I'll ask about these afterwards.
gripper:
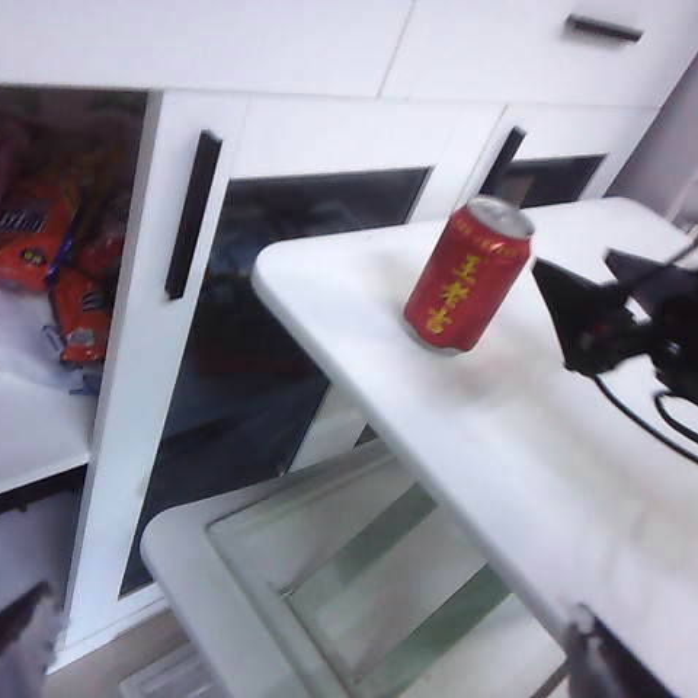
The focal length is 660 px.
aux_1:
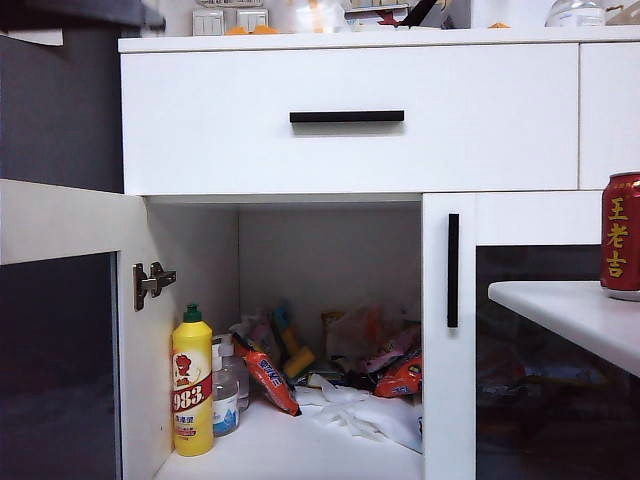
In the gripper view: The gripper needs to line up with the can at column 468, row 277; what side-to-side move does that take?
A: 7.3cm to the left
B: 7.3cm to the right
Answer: B
